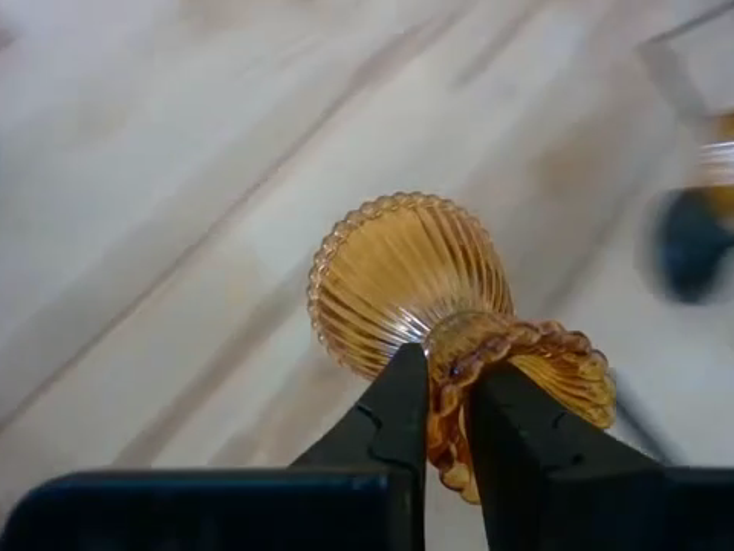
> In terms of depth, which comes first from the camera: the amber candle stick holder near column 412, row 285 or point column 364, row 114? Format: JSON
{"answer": "amber candle stick holder near column 412, row 285"}
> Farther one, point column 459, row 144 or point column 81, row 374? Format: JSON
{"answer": "point column 459, row 144"}
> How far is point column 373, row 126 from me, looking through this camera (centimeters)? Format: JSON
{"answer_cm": 35.8}
